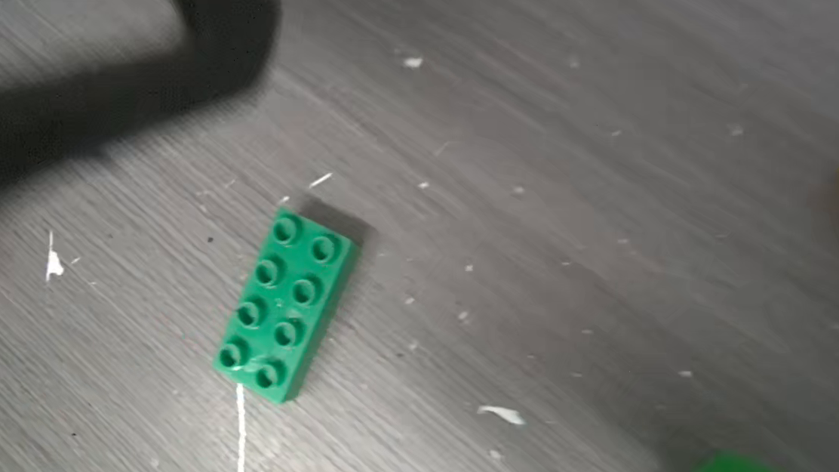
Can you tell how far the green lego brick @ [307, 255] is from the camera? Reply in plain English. Depth: 18.7 centimetres.
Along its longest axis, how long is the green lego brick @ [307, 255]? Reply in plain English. 6.1 centimetres end to end.
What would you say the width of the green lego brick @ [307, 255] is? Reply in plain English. It measures about 3.4 centimetres.
